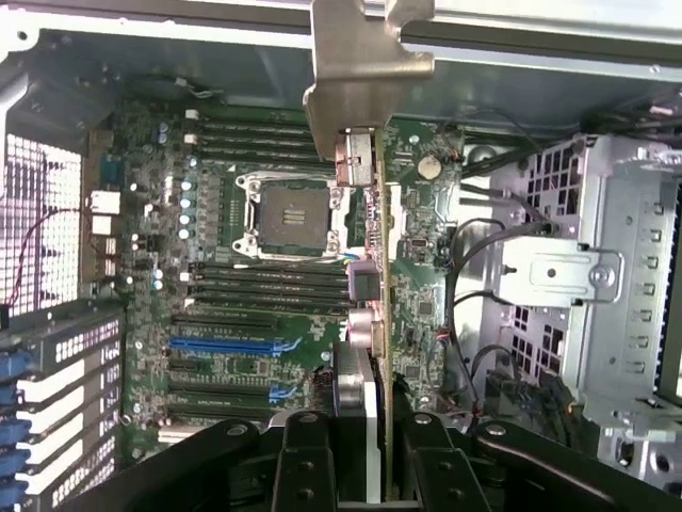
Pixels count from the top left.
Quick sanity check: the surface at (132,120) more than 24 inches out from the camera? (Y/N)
N
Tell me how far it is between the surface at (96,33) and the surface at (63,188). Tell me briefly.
I get 5.2 inches.
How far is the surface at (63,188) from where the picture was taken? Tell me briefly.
Around 11.8 inches.
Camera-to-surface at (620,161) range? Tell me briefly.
Approximately 9.8 inches.
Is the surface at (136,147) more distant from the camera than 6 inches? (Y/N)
Y
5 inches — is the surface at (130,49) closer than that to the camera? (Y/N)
N
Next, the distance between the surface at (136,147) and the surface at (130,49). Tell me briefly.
5.1 inches
